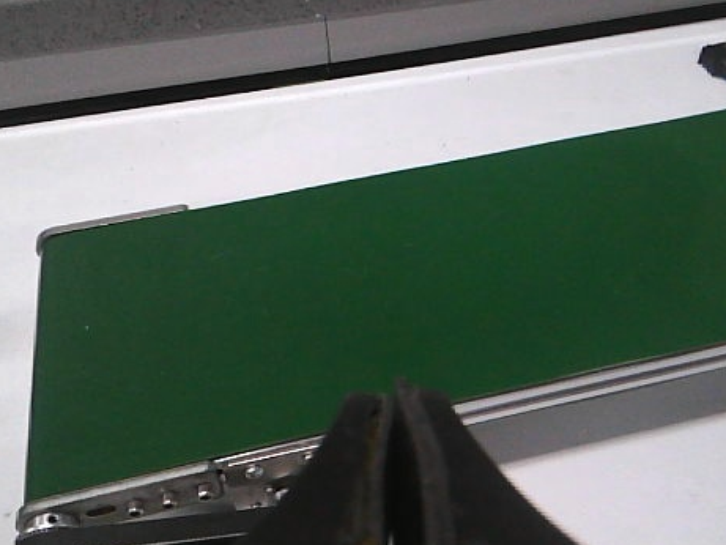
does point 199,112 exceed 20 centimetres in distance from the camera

Yes

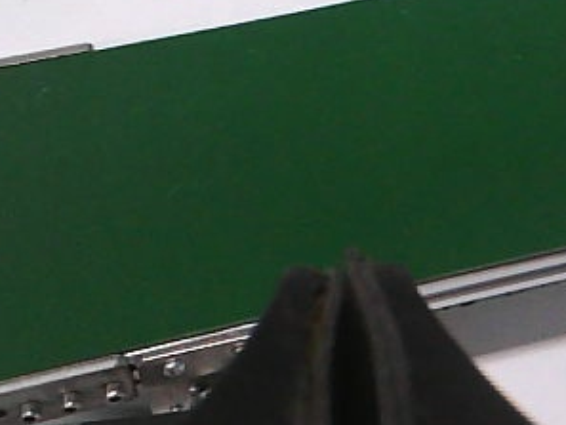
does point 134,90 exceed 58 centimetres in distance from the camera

No

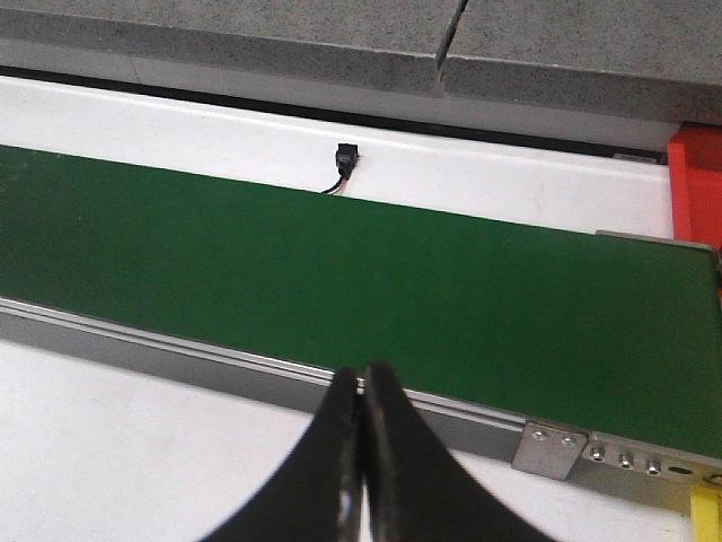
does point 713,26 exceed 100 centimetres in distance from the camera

No

